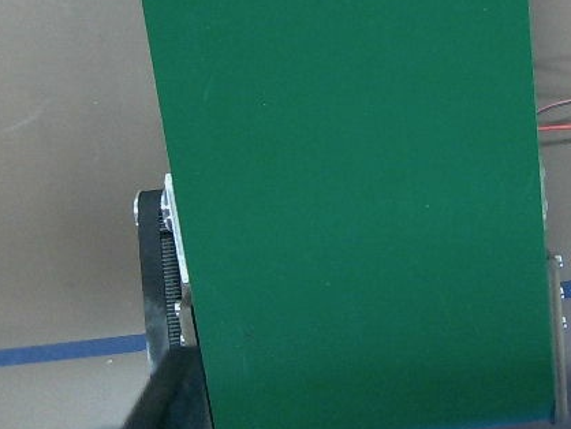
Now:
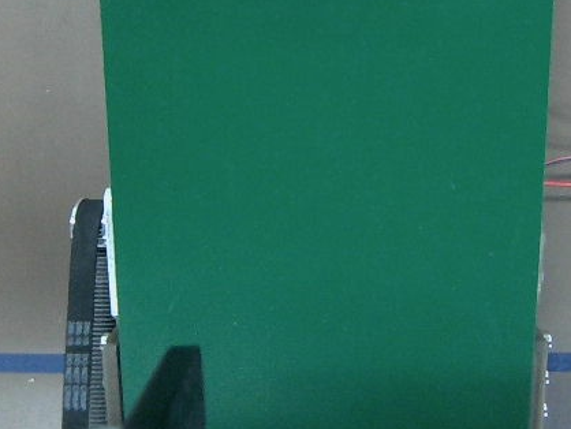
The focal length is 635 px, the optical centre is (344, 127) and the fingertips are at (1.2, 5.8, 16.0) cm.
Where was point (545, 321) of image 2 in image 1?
[555, 245]
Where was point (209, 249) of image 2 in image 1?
[259, 219]
